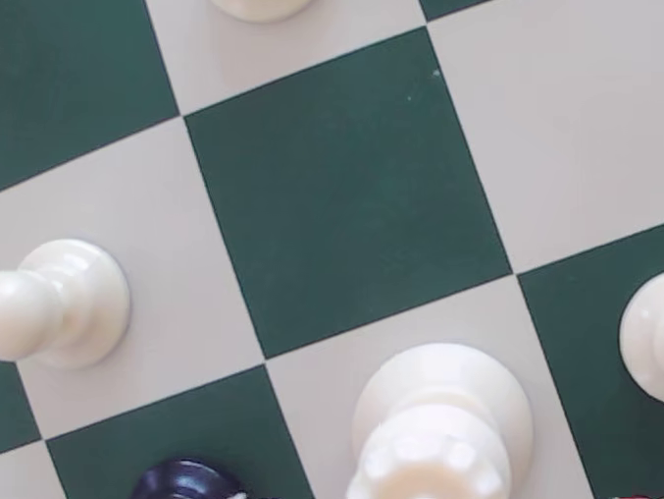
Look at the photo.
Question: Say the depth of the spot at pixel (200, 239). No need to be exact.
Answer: 174mm

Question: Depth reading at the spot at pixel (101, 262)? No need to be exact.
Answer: 172mm

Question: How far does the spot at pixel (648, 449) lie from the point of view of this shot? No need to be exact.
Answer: 165mm

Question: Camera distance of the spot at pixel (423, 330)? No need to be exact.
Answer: 170mm

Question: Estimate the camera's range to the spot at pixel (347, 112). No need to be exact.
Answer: 171mm

